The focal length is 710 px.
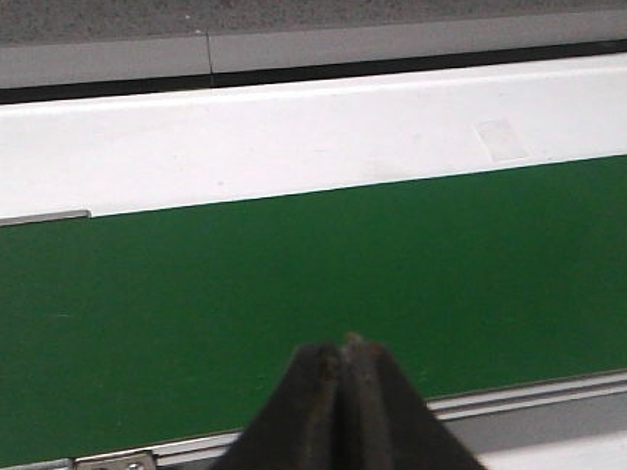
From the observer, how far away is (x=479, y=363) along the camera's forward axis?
0.358 metres

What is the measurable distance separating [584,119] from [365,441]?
559 mm

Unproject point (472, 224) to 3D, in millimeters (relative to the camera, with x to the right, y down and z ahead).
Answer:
(94, -6, 419)

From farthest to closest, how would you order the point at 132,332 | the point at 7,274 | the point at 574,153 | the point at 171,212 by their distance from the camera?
the point at 574,153 > the point at 171,212 > the point at 7,274 > the point at 132,332

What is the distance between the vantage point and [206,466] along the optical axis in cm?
39.7

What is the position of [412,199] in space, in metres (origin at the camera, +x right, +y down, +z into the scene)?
(0.061, -0.022, 0.434)

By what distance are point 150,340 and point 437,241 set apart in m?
0.169

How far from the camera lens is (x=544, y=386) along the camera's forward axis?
1.154ft

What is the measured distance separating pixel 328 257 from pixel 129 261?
11.1 centimetres

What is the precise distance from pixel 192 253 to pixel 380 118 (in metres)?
0.246

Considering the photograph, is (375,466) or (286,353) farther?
(286,353)

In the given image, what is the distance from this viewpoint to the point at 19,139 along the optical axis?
1.868ft

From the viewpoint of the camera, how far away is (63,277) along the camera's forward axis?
0.395 m

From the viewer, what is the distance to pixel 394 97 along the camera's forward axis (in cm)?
60.6

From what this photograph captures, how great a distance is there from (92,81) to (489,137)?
0.333 m

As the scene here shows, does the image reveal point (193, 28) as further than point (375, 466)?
Yes

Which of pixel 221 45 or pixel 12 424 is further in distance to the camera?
pixel 221 45

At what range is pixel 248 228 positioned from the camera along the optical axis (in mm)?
419

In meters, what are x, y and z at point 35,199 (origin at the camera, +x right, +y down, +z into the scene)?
(-0.202, -0.026, 0.528)

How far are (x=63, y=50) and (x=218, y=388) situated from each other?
13.64 inches

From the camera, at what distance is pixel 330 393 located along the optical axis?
0.099m

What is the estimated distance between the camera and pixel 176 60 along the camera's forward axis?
594 millimetres

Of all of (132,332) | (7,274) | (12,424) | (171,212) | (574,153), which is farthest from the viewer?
(574,153)
